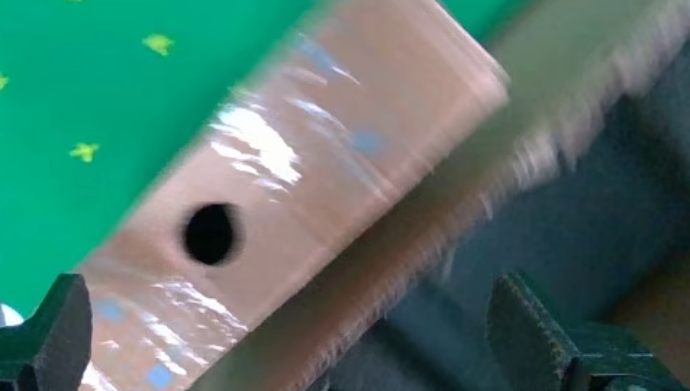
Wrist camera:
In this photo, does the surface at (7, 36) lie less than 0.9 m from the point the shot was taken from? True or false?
True.
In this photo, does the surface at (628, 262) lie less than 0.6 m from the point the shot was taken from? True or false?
True.
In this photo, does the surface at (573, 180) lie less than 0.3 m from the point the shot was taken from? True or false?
False.
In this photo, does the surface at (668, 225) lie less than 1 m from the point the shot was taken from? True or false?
True.
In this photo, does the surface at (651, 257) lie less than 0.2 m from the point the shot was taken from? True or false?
False.
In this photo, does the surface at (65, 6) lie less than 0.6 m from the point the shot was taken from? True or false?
True.
